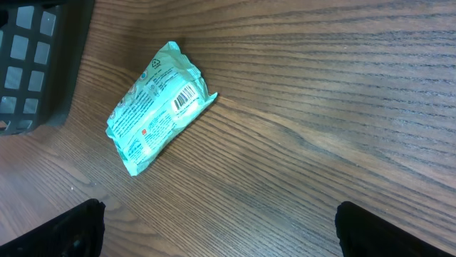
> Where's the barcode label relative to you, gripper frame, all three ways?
3.6cm to the left / 0.9cm up / 13.5cm forward.
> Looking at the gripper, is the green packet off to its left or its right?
Left.
